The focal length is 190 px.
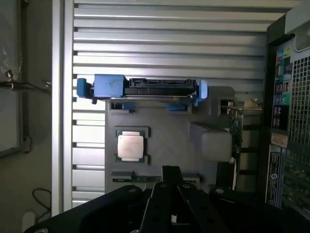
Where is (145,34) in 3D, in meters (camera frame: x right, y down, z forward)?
(-0.016, -0.145, 0.327)

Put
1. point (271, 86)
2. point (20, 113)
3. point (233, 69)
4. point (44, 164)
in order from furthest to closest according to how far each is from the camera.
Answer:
point (44, 164)
point (20, 113)
point (233, 69)
point (271, 86)

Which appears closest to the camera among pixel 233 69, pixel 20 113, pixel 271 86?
pixel 271 86

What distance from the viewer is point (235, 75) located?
326 millimetres

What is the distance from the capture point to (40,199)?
4.063ft

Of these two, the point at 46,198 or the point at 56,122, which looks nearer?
the point at 56,122

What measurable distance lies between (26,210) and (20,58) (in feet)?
3.19

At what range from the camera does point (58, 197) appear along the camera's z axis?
13.46 inches

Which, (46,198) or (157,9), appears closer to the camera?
(157,9)

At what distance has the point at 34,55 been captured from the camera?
118.0 centimetres

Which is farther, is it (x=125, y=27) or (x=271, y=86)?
(x=125, y=27)

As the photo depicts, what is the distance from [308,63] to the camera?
0.773 feet

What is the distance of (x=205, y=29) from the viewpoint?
0.32 m

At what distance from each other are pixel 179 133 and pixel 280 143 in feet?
0.50

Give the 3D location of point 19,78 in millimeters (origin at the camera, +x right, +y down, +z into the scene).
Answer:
(-826, -249, 1150)

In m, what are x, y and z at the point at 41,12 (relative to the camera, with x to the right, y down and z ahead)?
(-0.703, -0.659, 1.170)

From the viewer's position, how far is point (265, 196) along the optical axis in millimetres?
316

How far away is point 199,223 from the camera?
0.07 meters

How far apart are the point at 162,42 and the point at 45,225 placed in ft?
1.02

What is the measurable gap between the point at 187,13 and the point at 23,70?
1.24 m

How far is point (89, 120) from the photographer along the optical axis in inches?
13.28

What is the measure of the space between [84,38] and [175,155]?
257mm

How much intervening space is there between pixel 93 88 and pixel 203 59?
8.63 inches
